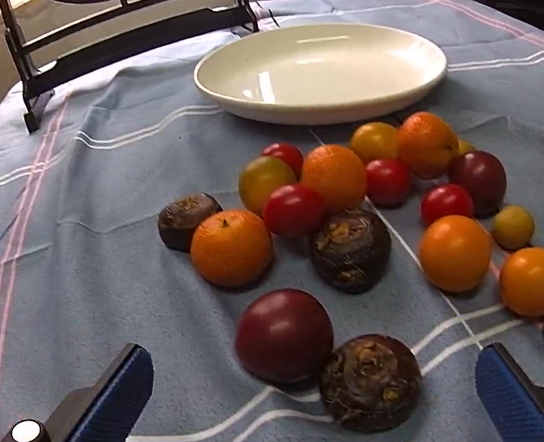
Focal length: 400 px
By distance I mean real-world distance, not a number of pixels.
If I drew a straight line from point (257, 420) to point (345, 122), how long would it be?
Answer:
approx 25.6 cm
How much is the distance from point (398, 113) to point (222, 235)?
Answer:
That's roughly 20.9 cm.
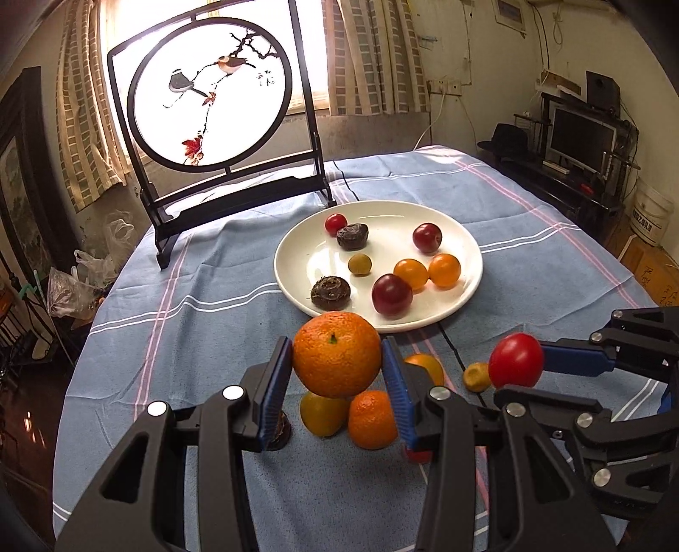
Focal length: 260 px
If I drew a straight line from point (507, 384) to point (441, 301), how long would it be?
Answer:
approx 17.7 cm
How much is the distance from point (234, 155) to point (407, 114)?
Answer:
That's roughly 96.4 cm.
